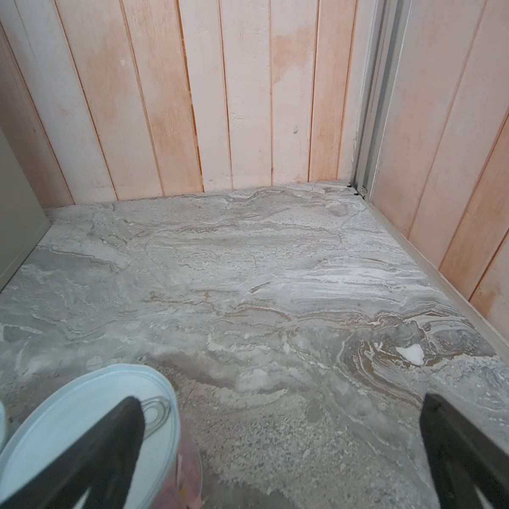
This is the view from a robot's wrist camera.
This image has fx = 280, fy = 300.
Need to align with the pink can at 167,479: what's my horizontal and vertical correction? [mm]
Go 45mm to the left and 46mm down.
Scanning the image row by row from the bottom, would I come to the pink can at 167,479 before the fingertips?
Yes.
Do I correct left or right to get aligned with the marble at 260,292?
Left, I think.
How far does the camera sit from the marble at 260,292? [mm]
Roughly 283mm from the viewpoint.
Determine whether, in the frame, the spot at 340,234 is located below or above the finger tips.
In the frame, the spot at 340,234 is above the finger tips.
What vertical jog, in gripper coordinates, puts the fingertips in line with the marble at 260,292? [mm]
You'd move 75mm down.
